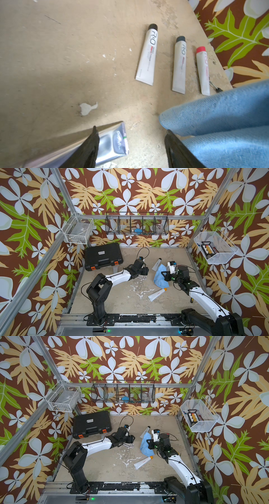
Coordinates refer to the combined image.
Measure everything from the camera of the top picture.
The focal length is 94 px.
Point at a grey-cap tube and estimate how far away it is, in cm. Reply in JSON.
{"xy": [179, 65], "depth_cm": 27.8}
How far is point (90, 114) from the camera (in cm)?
17.3
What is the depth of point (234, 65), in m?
0.435
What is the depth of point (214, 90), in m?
0.342
